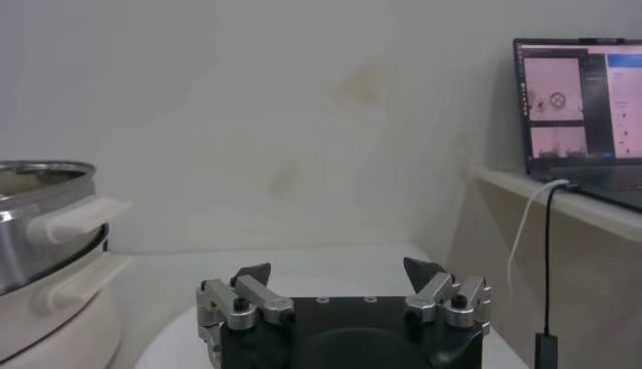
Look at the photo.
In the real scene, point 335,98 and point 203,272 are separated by four hundred millimetres, point to point.
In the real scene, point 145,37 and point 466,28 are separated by five hundred eighty-five millimetres, point to point.
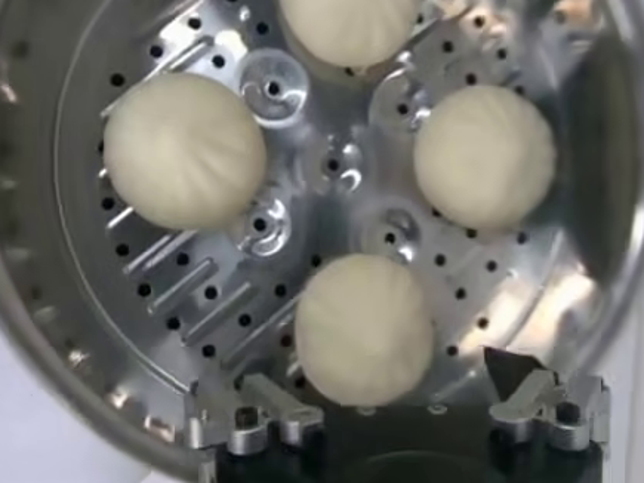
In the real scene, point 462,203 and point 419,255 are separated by forty-one millimetres, point to point.
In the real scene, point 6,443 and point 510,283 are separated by four hundred six millimetres, point to point.
